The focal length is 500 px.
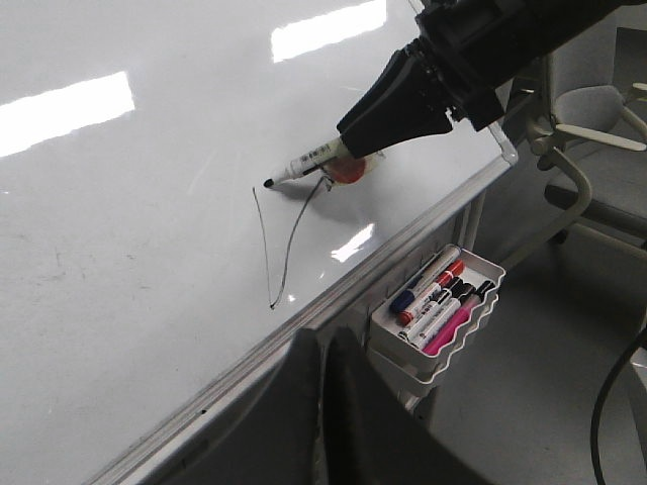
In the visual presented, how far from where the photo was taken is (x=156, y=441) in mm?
270

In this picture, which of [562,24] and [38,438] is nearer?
[38,438]

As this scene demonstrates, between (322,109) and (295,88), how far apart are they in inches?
1.16

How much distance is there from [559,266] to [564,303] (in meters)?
0.193

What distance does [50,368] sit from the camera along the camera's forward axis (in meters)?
0.254

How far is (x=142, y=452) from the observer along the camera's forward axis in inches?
10.43

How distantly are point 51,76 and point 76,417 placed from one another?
0.640 ft

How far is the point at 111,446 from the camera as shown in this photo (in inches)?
10.17

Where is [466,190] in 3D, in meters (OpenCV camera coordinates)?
(0.149, -0.033, 0.523)

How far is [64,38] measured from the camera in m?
0.312

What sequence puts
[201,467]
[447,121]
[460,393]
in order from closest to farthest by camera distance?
[201,467], [447,121], [460,393]

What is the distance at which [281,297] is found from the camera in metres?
0.345

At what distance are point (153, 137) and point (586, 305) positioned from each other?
169.0 cm

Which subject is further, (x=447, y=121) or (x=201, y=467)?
(x=447, y=121)

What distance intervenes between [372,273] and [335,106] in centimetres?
15.1

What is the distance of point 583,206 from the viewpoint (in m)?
1.324

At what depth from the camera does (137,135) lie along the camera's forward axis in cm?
32.1

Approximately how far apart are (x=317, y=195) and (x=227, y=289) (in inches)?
4.44

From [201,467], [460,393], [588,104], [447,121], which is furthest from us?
[460,393]

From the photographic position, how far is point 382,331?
55.3cm

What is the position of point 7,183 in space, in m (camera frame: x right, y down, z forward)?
(-0.170, -0.021, 0.270)

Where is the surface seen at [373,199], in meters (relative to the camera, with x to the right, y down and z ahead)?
(0.043, -0.020, 0.435)

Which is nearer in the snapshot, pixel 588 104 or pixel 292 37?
pixel 292 37
